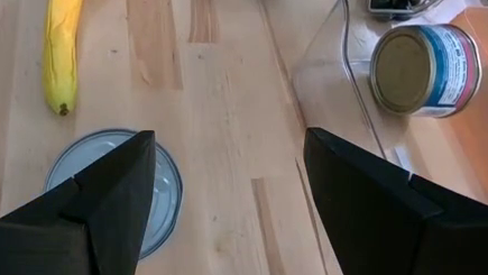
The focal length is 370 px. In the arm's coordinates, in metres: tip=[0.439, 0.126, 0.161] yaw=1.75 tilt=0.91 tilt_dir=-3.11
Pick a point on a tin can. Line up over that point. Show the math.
Tin can: pixel (168, 194)
Spot straight below the gripper: (174, 237)
Error right in the image ≈ -0.008 m
Error up in the image ≈ 0.022 m
Image right, in the arm's axes = (cos(yaw), sin(yaw)) = (cos(1.75), sin(1.75)) = (-0.178, 0.984)
Image up, in the arm's axes = (-sin(yaw), cos(yaw)) = (-0.984, -0.178)
Move = error right × image right + error up × image up = -0.008 × (-0.178, 0.984) + 0.022 × (-0.984, -0.178) = (-0.020, -0.012) m
Target = tip + move = (0.439, 0.126) + (-0.020, -0.012) = (0.419, 0.114) m
Distance to move = √((-0.020)² + (-0.012)²) = 0.023 m
Lined up to begin with (within 0.02 m)? 0.023 ≥ 0.02, so no
